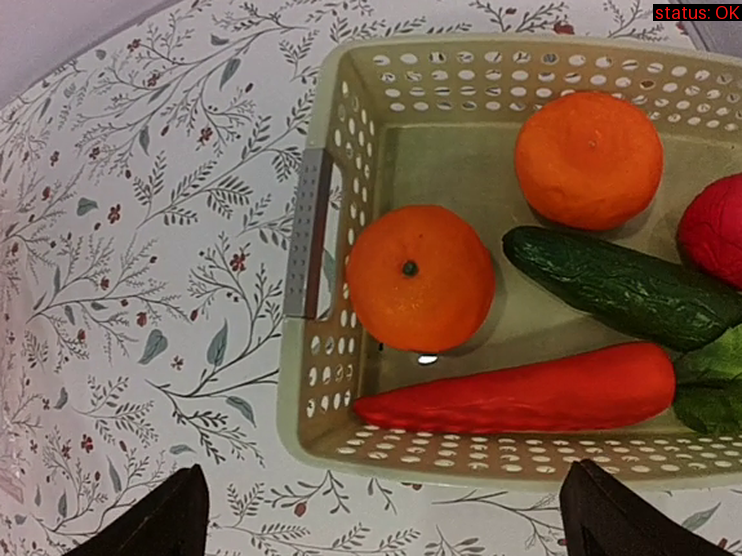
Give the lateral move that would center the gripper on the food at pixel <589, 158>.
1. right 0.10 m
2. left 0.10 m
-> 1.
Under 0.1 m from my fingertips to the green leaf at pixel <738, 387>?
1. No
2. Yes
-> 1.
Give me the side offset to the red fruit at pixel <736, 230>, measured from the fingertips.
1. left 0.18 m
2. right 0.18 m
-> 2.
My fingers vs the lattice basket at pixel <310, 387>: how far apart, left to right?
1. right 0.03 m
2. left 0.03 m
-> 2.
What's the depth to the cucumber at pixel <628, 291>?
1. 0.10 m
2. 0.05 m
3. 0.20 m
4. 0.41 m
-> 3.
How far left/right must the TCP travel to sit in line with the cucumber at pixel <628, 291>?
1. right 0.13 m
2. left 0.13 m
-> 1.
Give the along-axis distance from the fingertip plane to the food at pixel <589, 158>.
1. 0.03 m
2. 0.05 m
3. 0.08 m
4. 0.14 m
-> 4.
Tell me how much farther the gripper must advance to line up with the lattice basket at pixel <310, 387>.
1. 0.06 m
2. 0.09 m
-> 2.
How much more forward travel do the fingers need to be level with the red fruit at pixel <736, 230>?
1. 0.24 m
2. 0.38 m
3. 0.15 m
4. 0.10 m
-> 4.
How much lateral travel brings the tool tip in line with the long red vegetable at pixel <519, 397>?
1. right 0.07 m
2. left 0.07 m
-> 1.
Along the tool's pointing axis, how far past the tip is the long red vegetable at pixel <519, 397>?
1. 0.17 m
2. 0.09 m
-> 2.
